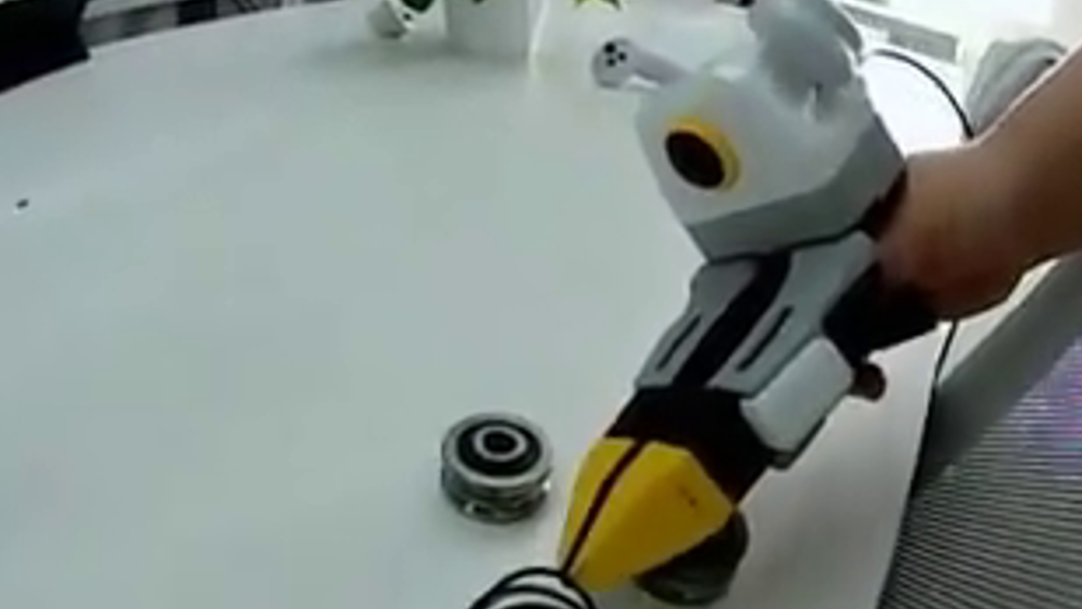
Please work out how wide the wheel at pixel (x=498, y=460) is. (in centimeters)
~4.1 centimeters.

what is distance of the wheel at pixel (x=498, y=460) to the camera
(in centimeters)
~26.7 centimeters.

